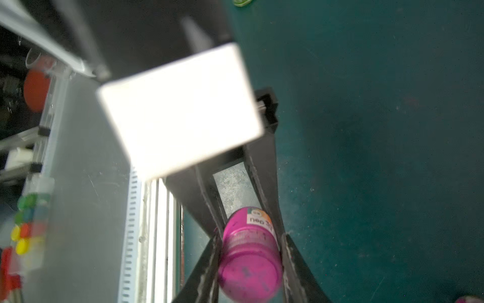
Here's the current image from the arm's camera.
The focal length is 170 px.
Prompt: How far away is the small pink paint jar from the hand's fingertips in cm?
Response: 1.5 cm

